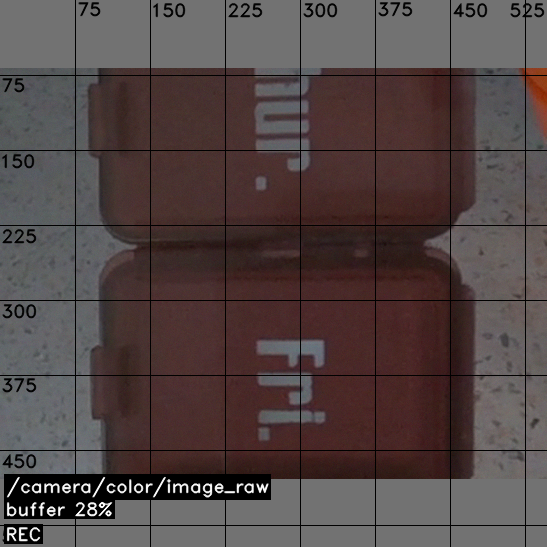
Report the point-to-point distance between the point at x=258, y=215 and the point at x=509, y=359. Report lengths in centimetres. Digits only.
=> 18.1
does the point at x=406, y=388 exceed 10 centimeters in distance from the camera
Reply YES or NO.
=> NO
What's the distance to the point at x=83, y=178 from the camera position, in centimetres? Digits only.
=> 37.1
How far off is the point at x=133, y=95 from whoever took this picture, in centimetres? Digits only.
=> 7.5
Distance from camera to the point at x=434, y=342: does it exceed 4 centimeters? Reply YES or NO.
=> YES
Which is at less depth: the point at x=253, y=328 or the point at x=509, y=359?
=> point at x=253, y=328
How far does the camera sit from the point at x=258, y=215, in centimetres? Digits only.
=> 7.2
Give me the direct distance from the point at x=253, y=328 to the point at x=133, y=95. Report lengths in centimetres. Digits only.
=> 2.8
